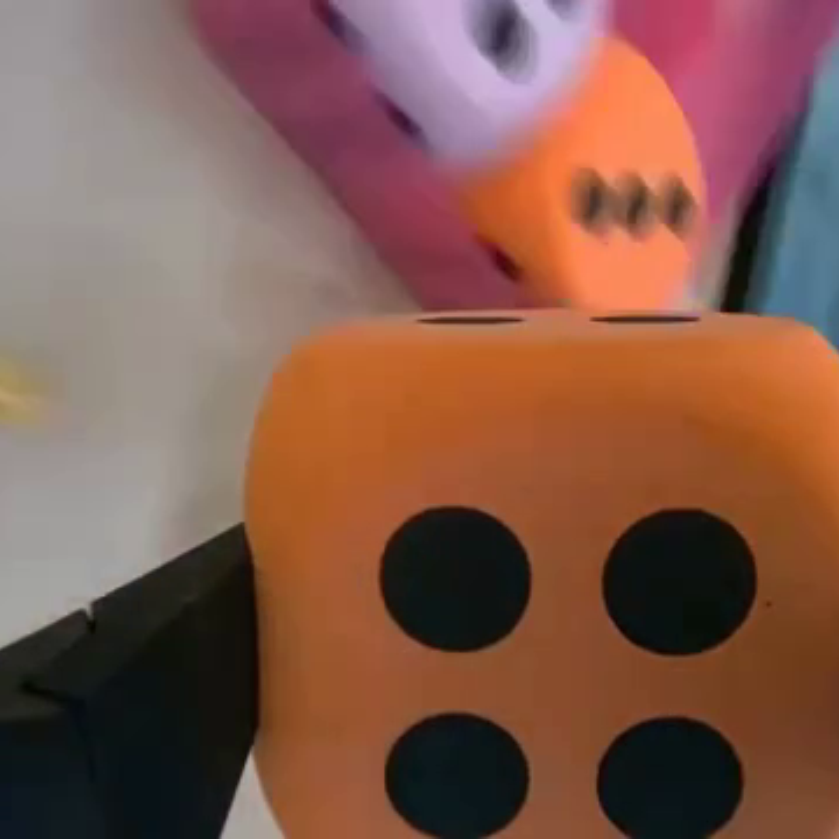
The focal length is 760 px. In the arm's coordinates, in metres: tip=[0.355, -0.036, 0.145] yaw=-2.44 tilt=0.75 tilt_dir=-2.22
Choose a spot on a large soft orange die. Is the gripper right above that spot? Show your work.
Large soft orange die: pixel (572, 497)
Spot straight below the gripper: (566, 549)
Offset right in the image ≈ -0.018 m
Offset up in the image ≈ 0.016 m
Image right, in the arm's axes = (cos(yaw), sin(yaw)) = (cos(-2.44), sin(-2.44)) = (-0.764, -0.645)
Image up, in the arm's axes = (-sin(yaw), cos(yaw)) = (0.645, -0.764)
Move = offset right × image right + offset up × image up = -0.018 × (-0.764, -0.645) + 0.016 × (0.645, -0.764) = (0.024, -0.001) m
Goal = tip + move = (0.355, -0.036) + (0.024, -0.001) = (0.379, -0.037) m
Length of the move = √(0.024² + (-0.001)²) = 0.024 m
Lined up (within 0.02 m)? 0.024 ≥ 0.02, so no
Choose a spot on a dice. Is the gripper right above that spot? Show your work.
Dice: pixel (478, 61)
Spot straight below the gripper: (566, 549)
Offset right in the image ≈ 0.052 m, ignoring height (the point only appears left of the landing spot because of the viewpoint)
Offset up in the image ≈ 0.087 m
Image right, in the arm's axes = (cos(yaw), sin(yaw)) = (cos(-2.44), sin(-2.44)) = (-0.764, -0.645)
Image up, in the arm's axes = (-sin(yaw), cos(yaw)) = (0.645, -0.764)
Move = offset right × image right + offset up × image up = 0.052 × (-0.764, -0.645) + 0.087 × (0.645, -0.764) = (0.016, -0.100) m
Goal = tip + move = (0.355, -0.036) + (0.016, -0.100) = (0.371, -0.136) m
Length of the move = √(0.016² + (-0.100)²) = 0.101 m
Lined up (within 0.02 m)? 0.101 ≥ 0.02, so no
